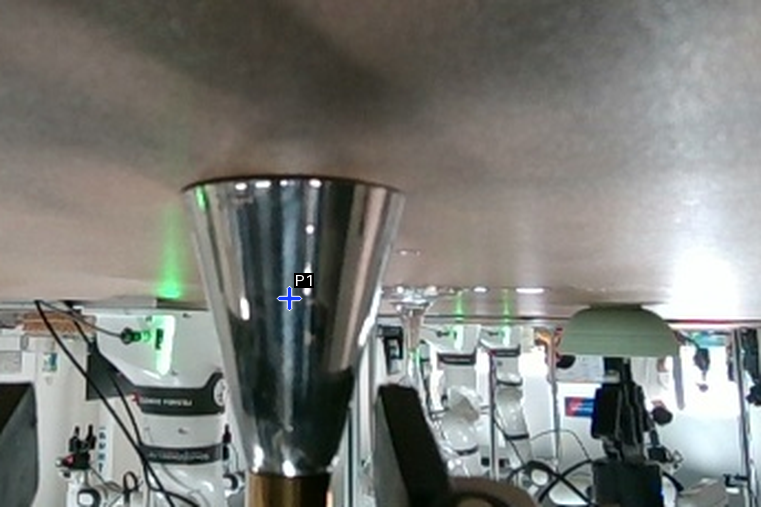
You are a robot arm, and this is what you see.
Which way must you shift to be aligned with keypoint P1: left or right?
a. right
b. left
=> a.
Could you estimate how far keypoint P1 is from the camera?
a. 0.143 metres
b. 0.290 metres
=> a.
